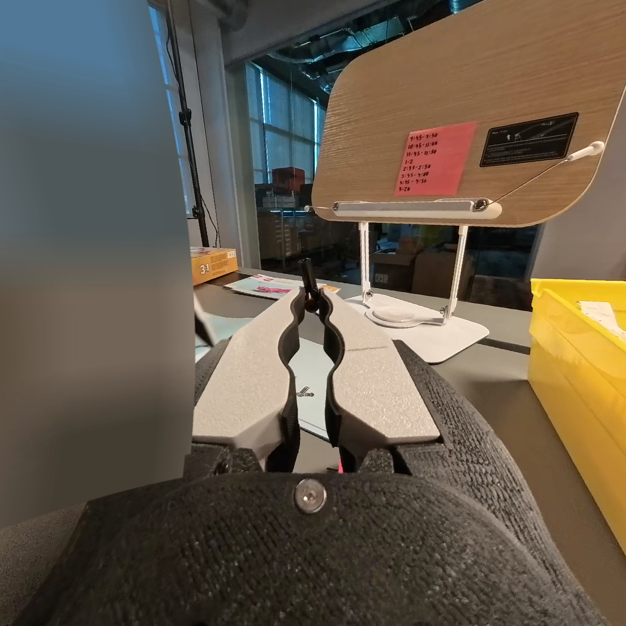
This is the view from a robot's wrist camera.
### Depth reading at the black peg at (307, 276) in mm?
~142 millimetres

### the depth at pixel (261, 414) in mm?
~69 millimetres

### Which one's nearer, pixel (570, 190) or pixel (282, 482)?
pixel (282, 482)

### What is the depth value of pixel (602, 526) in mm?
~144 millimetres

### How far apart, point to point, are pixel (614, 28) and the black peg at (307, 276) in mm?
~351 millimetres

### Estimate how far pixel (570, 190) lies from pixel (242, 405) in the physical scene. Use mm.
~333 millimetres

